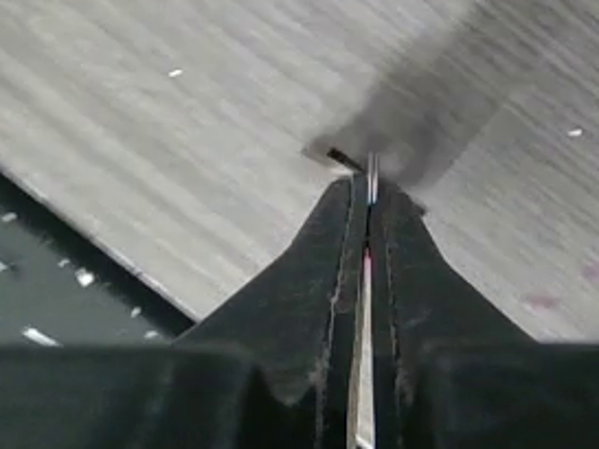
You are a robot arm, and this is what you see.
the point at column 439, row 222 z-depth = 196 mm
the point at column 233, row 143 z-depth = 206 mm
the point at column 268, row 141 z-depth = 202 mm
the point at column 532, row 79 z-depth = 172 mm
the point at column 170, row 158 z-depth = 215 mm
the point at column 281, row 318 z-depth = 90 mm
